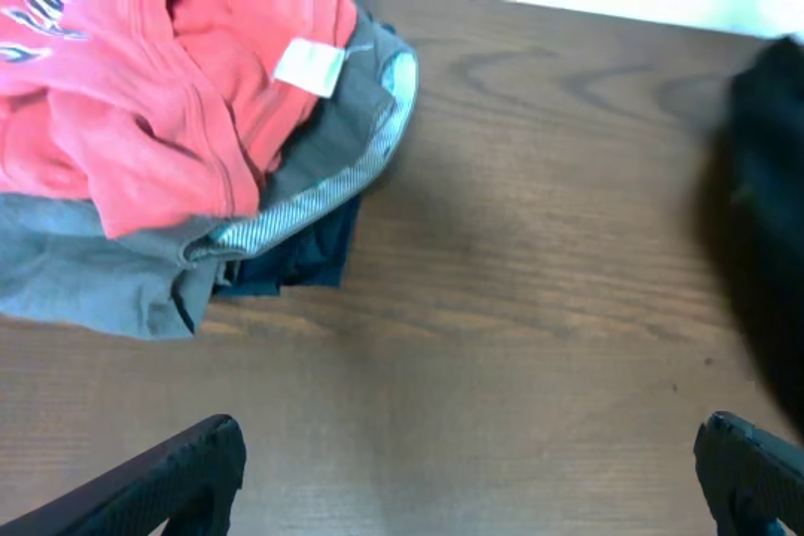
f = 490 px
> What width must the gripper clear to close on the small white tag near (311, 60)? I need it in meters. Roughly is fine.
0.03 m
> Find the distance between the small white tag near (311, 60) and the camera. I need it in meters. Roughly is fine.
0.29 m
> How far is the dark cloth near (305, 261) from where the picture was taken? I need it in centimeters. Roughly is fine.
31 cm
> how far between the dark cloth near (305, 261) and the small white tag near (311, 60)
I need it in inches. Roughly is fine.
5 in
